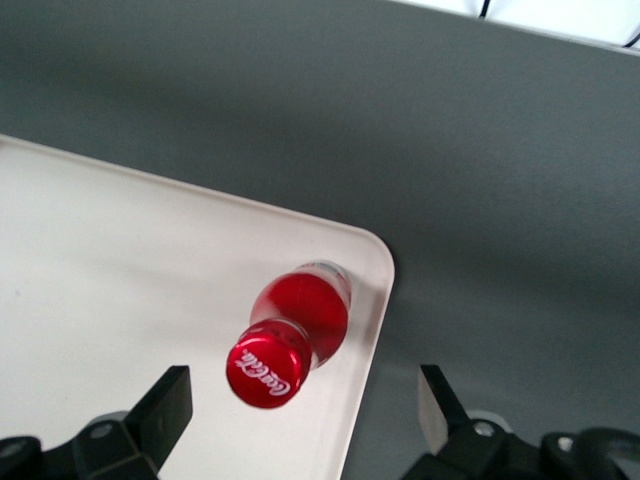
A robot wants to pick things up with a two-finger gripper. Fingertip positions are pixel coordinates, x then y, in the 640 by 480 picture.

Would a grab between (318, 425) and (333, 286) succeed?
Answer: No

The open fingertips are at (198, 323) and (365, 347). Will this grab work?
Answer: Yes

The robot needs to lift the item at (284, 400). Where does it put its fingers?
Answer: [[230, 316], [326, 382]]

